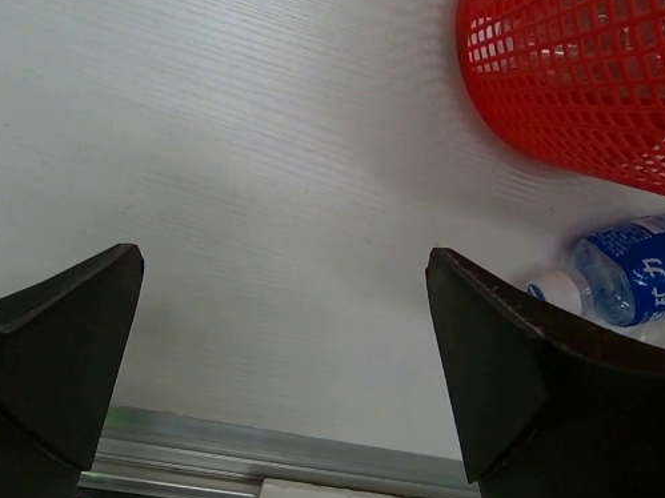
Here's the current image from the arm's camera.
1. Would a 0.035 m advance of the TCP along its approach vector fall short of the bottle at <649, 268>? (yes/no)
Yes
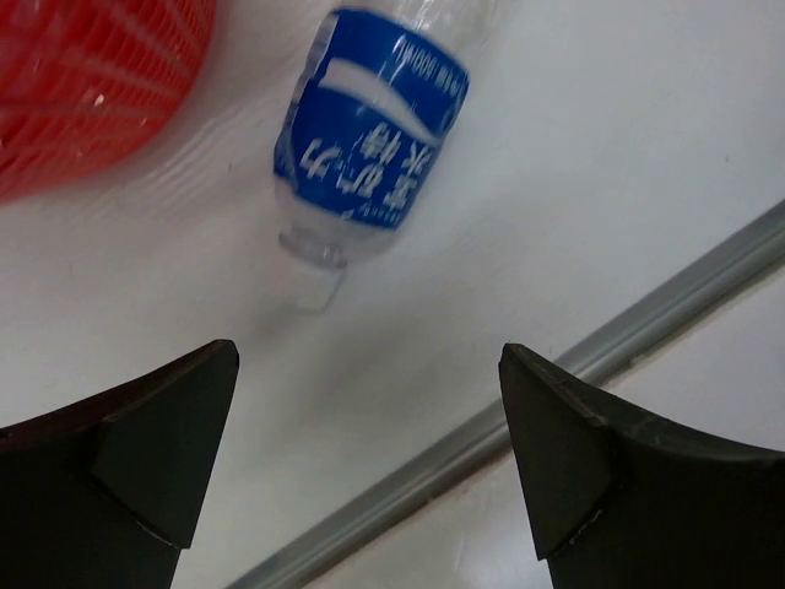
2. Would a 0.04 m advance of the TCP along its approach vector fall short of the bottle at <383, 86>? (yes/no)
Yes
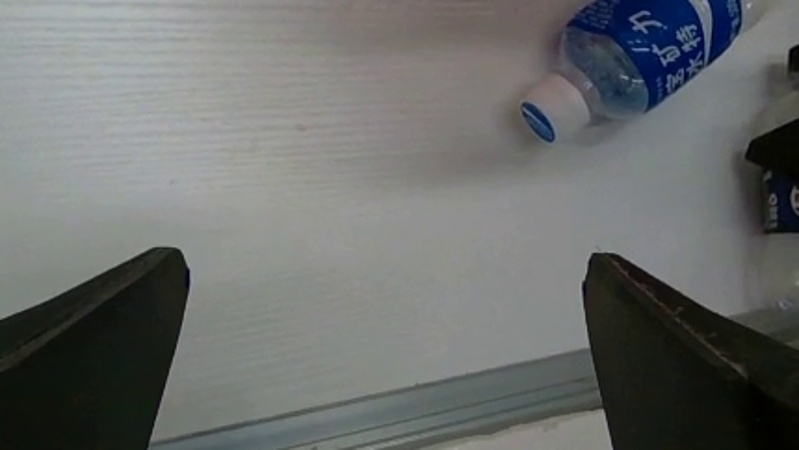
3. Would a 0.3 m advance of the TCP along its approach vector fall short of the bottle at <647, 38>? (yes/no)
No
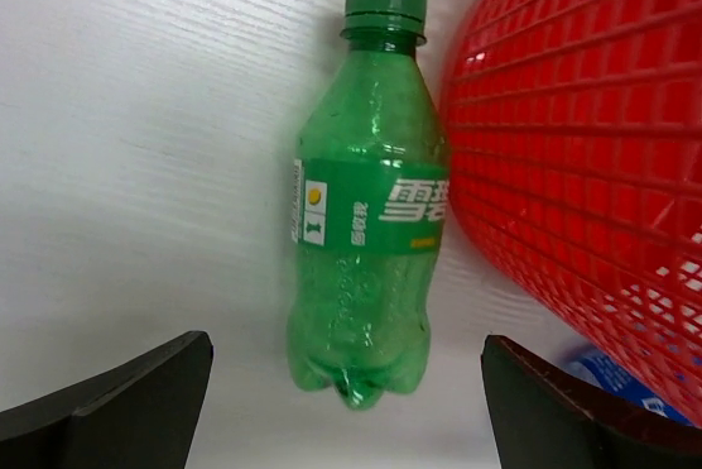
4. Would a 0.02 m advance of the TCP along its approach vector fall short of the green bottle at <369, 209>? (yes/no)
Yes
